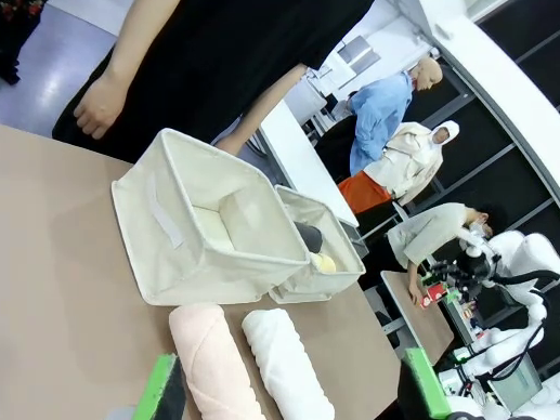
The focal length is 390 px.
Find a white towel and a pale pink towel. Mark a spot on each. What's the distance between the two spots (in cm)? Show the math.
White towel: pixel (288, 373), depth ≈ 57.6 cm
Pale pink towel: pixel (218, 381), depth ≈ 45.2 cm
Offset in the image plane ≈ 9.0 cm
Depth offset = 57.6 − 45.2 = 12.4 cm
Total distance = √(offset in the image plane² + depth offset²) = √(9.0² + 12.4²) = 15.3 cm
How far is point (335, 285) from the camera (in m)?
0.877
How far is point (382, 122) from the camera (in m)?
1.899
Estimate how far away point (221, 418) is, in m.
0.435
